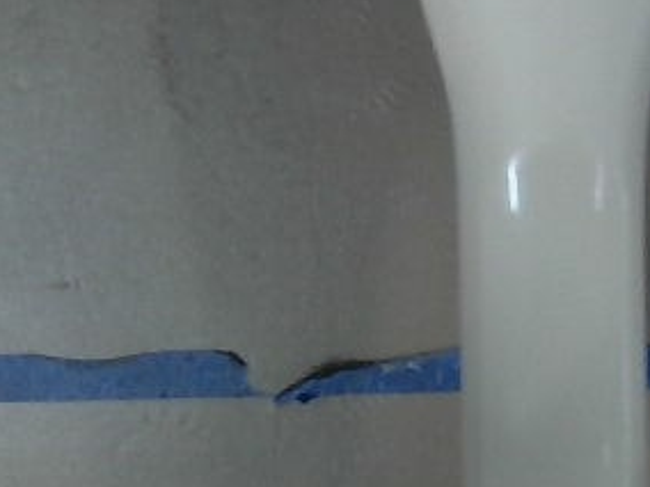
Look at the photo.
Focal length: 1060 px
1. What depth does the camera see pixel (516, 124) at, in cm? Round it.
Approximately 12 cm.
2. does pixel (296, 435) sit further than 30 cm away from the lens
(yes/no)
No
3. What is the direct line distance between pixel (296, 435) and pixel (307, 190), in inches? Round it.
About 2 in.
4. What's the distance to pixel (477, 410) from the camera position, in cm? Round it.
13 cm.
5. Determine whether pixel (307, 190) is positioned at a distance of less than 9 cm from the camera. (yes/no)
No
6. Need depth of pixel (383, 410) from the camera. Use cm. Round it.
20 cm, roughly.
